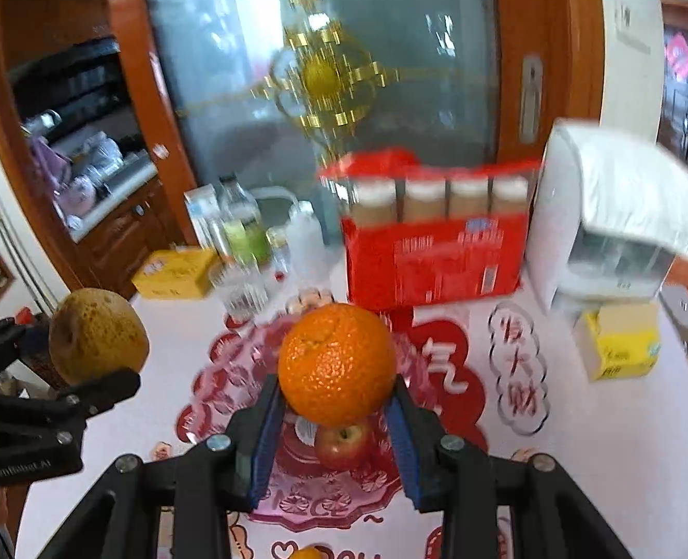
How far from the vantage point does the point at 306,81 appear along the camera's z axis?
0.455m

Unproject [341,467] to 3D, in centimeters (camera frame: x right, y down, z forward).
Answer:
(-0.1, 18.7, 27.6)

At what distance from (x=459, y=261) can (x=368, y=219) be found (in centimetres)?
14.6

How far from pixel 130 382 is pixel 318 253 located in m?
0.418

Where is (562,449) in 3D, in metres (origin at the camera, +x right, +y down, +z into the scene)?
(0.275, 0.204, 0.280)

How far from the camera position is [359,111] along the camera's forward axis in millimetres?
480

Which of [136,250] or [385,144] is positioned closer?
[385,144]

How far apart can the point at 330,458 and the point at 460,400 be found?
0.602ft

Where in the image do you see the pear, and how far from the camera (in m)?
[98,337], 0.133 m

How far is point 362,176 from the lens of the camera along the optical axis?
1.270ft

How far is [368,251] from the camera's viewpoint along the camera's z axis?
416mm

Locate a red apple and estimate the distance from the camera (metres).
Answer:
[342, 446], 0.278 metres

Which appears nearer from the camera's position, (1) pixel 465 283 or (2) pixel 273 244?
(1) pixel 465 283

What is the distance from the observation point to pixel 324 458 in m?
0.281

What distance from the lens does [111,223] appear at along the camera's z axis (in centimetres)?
115.9

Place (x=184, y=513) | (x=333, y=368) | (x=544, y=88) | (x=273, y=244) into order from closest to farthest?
1. (x=184, y=513)
2. (x=333, y=368)
3. (x=544, y=88)
4. (x=273, y=244)

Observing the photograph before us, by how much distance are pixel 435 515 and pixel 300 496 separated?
0.480 feet

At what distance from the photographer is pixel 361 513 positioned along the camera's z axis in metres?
0.220

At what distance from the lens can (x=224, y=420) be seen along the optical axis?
328mm

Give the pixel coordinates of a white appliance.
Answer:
[618, 233]

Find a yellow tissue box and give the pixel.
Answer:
(620, 339)

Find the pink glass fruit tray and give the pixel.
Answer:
[333, 505]
